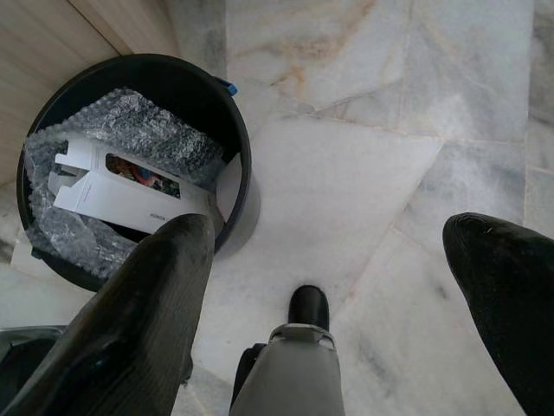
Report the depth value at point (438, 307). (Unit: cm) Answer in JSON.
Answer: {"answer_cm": 62.7}
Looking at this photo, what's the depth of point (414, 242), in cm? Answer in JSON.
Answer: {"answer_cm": 64.2}
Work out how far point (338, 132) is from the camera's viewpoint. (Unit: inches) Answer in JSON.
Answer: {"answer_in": 26.5}
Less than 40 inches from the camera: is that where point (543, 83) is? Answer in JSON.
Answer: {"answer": true}
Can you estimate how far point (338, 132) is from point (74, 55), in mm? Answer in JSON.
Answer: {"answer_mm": 443}
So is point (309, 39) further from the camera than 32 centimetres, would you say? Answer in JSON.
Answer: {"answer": true}
